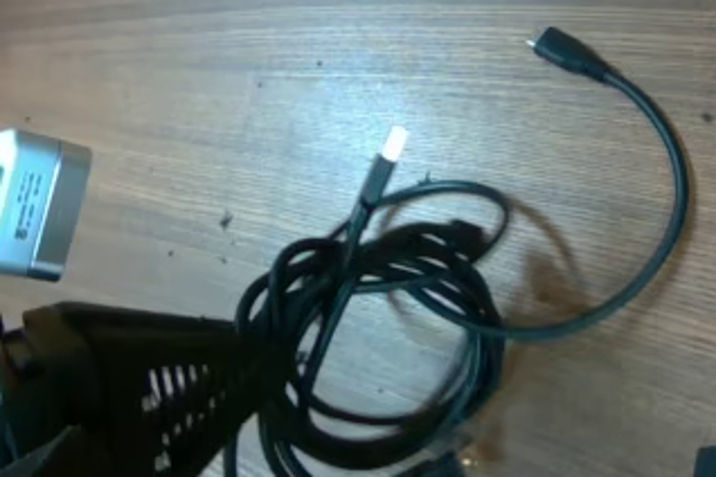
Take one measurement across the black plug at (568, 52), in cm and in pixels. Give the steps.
Real size ≈ 4.1 cm
Endpoints: (538, 37), (610, 74)
Size in pixels = √((610 − 538)² + (74 − 37)²) = 81 px
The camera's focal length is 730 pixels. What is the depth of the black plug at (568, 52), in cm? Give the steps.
Distance = focal length × real size / size in pixels = 730 × 4.1 / 81 = 37.0 cm
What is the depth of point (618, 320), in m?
0.325
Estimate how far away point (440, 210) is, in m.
0.382
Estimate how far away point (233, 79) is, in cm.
48.3
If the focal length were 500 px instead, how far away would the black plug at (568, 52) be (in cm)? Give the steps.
Distance = focal length × real size / size in pixels = 500 × 4.1 / 81 = 25.3 cm
